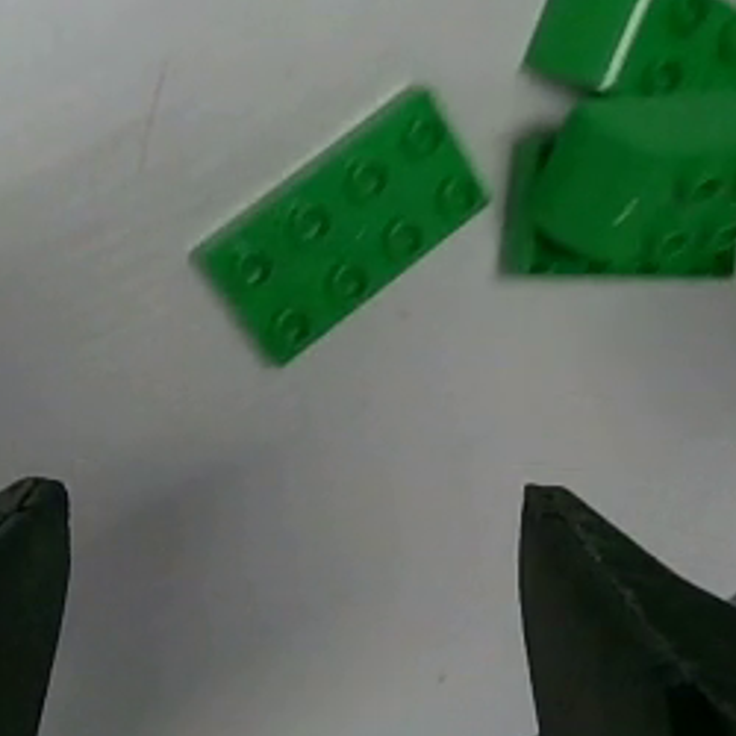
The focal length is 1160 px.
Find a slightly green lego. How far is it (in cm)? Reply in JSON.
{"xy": [363, 213], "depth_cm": 25.4}
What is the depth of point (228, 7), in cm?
24.0
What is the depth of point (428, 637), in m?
0.302
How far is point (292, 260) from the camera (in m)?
0.250
